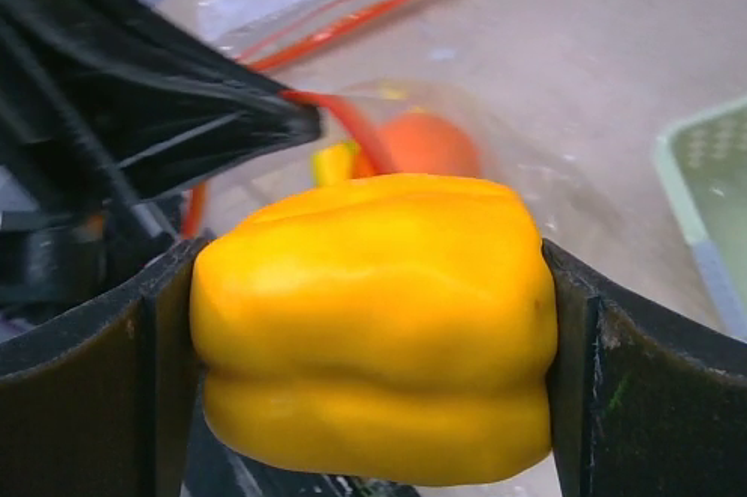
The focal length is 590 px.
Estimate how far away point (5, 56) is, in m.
0.18
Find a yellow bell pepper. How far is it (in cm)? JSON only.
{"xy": [375, 345], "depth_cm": 10.3}
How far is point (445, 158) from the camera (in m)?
0.33
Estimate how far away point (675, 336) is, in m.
0.09
